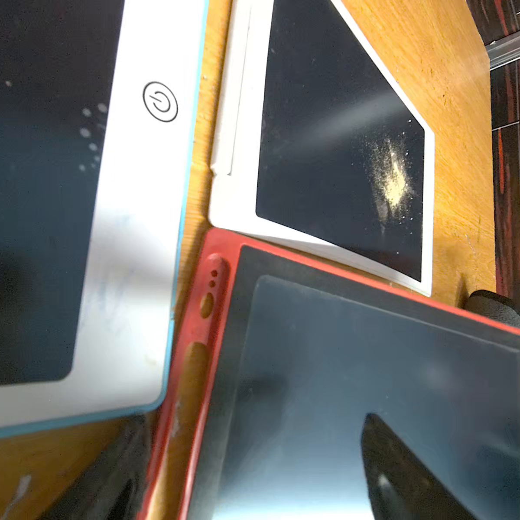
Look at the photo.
To grasp the white tablet at pixel <7, 174>, the jaws have to slide left.
In the wrist view, the vertical jog that puts the tool tip in line with the white-framed tablet at pixel <324, 156> is 64 mm up.
Horizontally, the white-framed tablet at pixel <324, 156> is offset from the gripper to the right.
To center the red tablet at pixel <330, 347> on the tool axis, the gripper moves 35 mm to the right and 1 mm up.
The approach depth from the fingertips to the white tablet at pixel <7, 174> is about 14 mm.
The along-axis distance from the fingertips to the red tablet at pixel <330, 347> works out to 34 mm.
The forward offset of the white-framed tablet at pixel <324, 156> from the gripper's fingertips along the tool axis is 113 mm.
